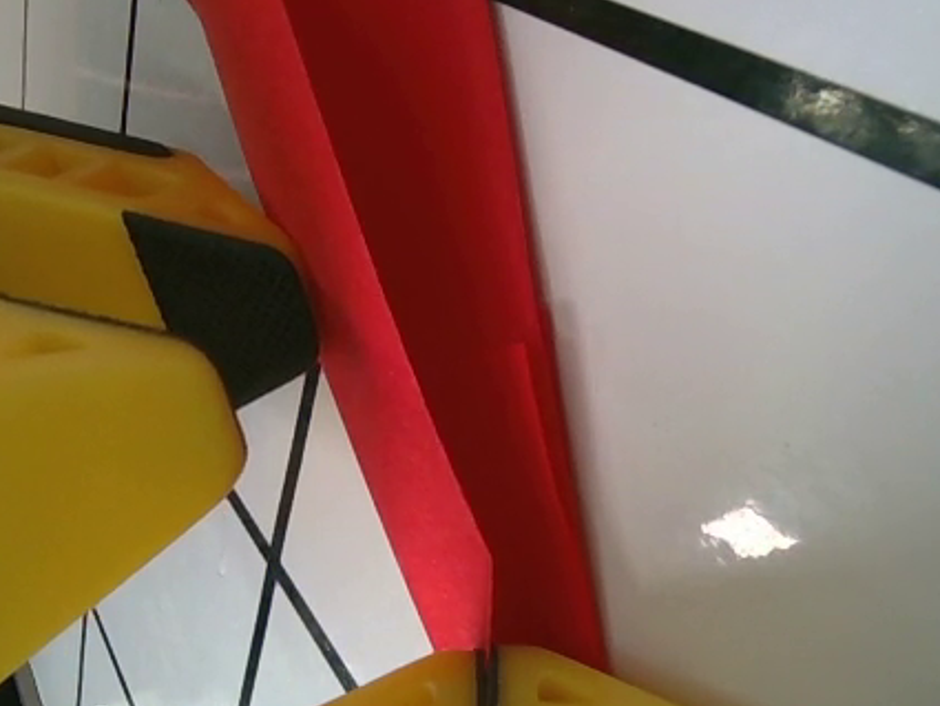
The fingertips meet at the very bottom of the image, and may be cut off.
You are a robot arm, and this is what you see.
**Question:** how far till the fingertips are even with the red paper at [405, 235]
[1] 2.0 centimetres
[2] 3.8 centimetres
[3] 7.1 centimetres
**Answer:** 1

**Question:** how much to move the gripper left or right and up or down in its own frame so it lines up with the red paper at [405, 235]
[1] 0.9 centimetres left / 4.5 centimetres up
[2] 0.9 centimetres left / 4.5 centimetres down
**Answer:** 1

